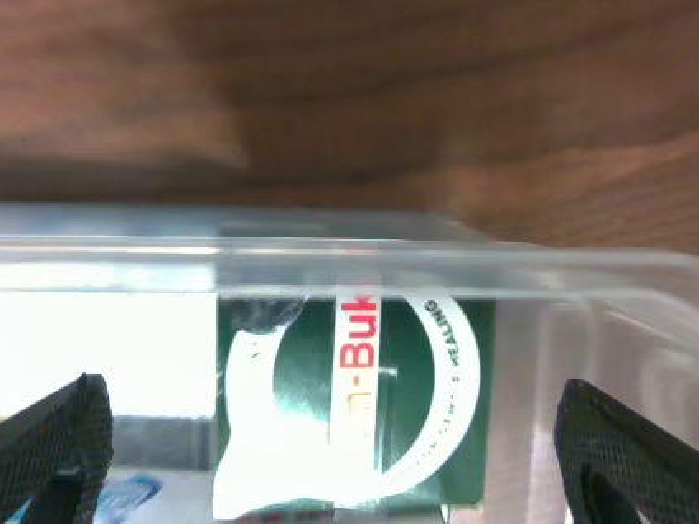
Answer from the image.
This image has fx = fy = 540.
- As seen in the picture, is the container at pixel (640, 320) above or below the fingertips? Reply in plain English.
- The container at pixel (640, 320) appears above the fingertips in the picture.
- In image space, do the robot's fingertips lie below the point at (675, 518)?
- No.
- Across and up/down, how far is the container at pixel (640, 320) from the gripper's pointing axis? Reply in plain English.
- You'd move 0.110m right and 0.039m down.
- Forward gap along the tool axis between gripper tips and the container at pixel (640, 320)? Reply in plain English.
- Around 0.088m to go.
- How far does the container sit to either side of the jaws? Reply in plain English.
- Maybe 0.110m right.
